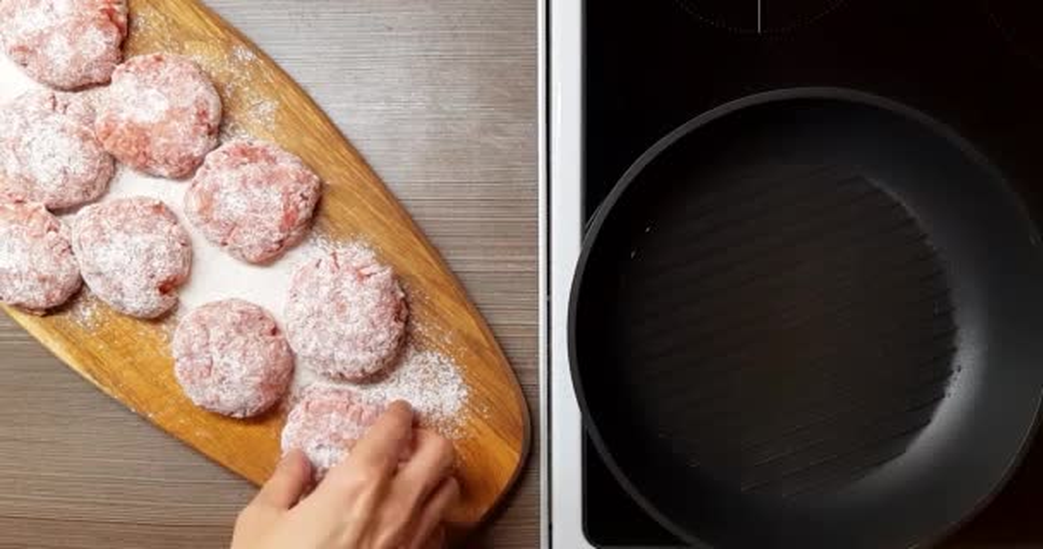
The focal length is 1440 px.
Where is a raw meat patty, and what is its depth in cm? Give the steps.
Pixel: (253, 199)
Edge pixels: (186, 196), (316, 203)
Apparent span = √((316 - 186)² + (203 - 196)²) = 130 px
True span ≈ 7.5 cm
Distance from the camera = focal length × true span / apparent span = 1440 × 7.5 / 130 = 83.1 cm
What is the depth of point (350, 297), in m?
0.823
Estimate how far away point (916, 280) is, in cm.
69.9
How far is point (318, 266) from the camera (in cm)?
83.2
